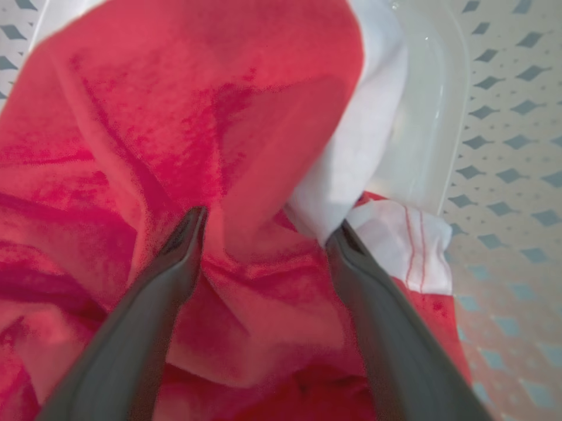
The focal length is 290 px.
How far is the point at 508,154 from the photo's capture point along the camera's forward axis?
0.411 ft

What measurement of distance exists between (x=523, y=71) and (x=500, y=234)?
67 millimetres

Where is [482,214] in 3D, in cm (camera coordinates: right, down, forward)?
(9.2, 0.2, 13.7)

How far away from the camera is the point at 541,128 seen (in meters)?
0.113

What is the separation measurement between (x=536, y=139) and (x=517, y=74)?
0.028 metres

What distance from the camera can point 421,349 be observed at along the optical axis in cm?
6.2

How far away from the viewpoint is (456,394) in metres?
0.055

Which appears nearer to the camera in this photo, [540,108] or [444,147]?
[540,108]

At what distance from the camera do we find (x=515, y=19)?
0.110m

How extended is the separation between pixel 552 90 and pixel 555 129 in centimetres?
1.4

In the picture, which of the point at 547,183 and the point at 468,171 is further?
the point at 468,171

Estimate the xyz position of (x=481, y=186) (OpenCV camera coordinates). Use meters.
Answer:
(0.092, -0.011, 0.137)

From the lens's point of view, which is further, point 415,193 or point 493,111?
point 415,193

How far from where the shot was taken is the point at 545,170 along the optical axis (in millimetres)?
112

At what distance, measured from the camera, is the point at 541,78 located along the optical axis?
11.0cm

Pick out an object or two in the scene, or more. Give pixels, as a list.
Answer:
- red clothing (133, 129)

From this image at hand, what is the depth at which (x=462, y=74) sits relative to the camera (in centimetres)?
13.3
